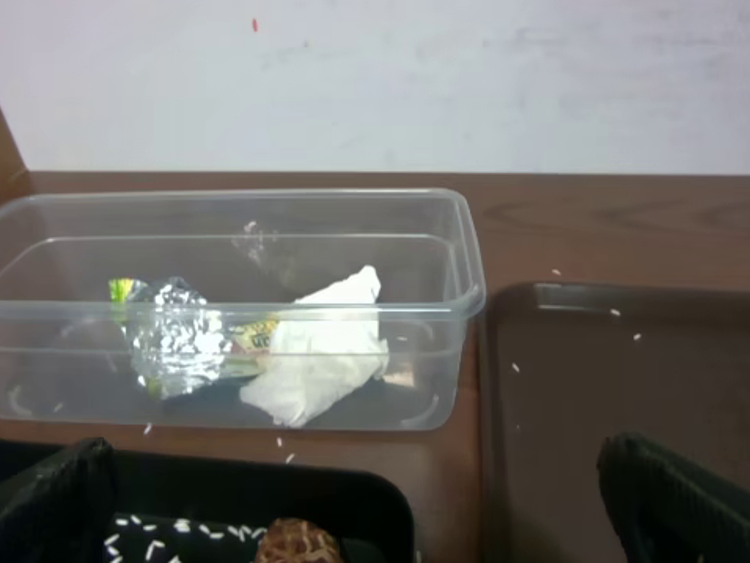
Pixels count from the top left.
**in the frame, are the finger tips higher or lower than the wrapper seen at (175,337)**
lower

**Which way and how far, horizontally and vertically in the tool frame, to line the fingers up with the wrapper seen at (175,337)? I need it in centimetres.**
left by 9 and down by 7

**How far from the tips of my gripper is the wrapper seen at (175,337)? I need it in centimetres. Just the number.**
19

